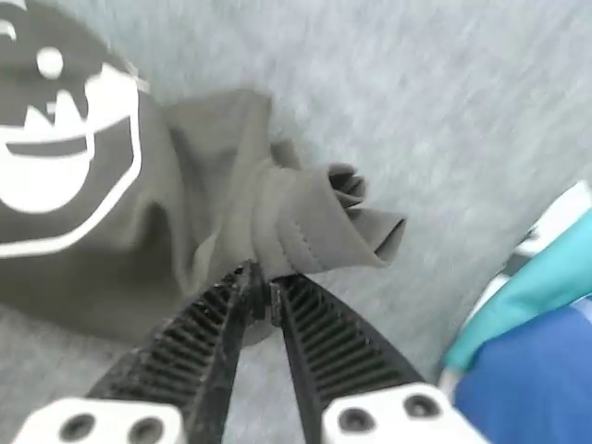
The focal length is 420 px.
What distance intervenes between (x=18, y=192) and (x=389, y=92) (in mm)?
199

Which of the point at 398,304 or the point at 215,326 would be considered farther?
the point at 398,304

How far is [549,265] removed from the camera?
0.241m

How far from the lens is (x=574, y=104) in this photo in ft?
0.899

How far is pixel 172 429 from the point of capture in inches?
2.77

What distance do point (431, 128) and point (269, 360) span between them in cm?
16.8

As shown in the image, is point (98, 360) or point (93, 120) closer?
point (93, 120)

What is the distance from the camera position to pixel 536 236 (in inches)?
10.11

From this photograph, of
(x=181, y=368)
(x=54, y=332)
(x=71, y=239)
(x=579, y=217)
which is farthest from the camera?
(x=579, y=217)

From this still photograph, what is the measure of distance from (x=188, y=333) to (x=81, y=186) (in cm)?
9.7

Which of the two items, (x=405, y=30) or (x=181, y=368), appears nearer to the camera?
(x=181, y=368)

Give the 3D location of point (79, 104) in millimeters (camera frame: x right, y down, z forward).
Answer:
(-87, -46, 173)

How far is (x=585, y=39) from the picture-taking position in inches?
10.87

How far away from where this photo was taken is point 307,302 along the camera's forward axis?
116mm

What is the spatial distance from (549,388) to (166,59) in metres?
0.262

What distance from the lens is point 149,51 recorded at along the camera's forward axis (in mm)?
231

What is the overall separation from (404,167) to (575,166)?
0.385ft

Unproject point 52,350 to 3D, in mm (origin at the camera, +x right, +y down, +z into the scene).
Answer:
(-125, 70, 221)

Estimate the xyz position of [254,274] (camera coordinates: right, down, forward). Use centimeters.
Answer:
(-1.1, 1.7, 12.9)

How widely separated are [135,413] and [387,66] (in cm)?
23.6

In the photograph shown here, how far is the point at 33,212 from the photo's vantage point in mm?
161

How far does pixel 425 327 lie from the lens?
0.254 metres

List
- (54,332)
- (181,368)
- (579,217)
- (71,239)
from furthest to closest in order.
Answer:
(579,217) > (54,332) > (71,239) > (181,368)
